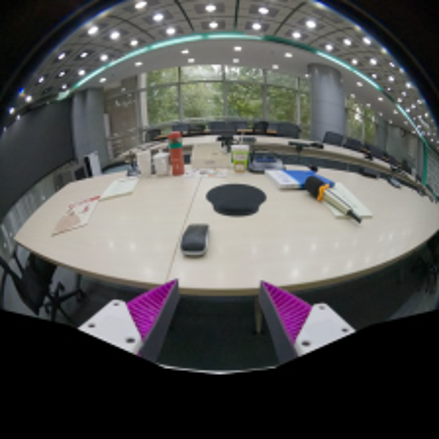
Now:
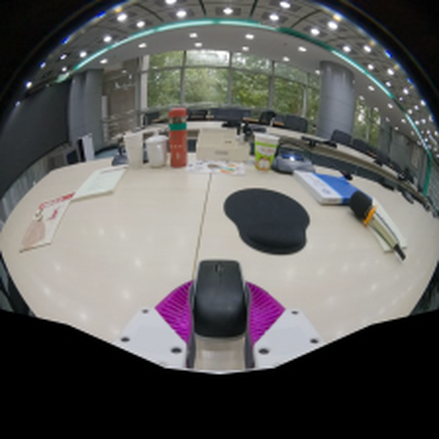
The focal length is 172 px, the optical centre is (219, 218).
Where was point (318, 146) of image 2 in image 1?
[305, 148]
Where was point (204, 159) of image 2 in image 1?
[197, 168]
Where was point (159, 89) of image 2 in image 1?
[159, 104]
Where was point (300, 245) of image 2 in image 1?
[252, 211]
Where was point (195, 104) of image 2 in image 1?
[194, 118]
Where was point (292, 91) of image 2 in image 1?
[288, 97]
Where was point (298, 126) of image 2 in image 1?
[291, 132]
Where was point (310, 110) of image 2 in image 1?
[307, 115]
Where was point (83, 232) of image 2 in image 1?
[113, 215]
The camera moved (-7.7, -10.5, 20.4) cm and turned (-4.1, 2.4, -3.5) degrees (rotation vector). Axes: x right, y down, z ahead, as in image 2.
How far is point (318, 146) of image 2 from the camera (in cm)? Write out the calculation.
In image 1: (305, 148)
Lens distortion: too large to triangulate
Estimated depth ~ 158.3 cm
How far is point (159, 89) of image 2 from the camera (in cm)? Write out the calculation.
In image 1: (159, 104)
Lens distortion: too large to triangulate
Estimated depth ~ 388.0 cm
